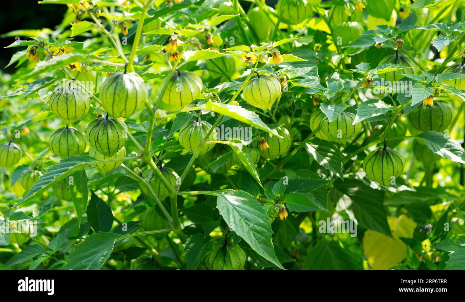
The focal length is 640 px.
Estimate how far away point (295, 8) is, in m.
0.810
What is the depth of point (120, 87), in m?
0.531
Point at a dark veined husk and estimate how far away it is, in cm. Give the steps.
Position in the image: (123, 94)
Edges: (103, 105), (143, 82)
Size in pixels = sqrt((143 - 103)**2 + (105 - 82)**2) = 46 px
True size ~ 3.9 cm
Distance from the camera = focal length * true size / size in pixels = 640 * 3.9 / 46 = 54.3 cm
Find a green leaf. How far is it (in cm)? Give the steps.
Position in the image: (57, 175)
Edges: (14, 205), (89, 156)
Size in pixels = sqrt((89 - 14)**2 + (205 - 156)**2) = 90 px
True size ~ 8.5 cm
Distance from the camera = focal length * true size / size in pixels = 640 * 8.5 / 90 = 60.4 cm
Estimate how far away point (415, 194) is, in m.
0.878
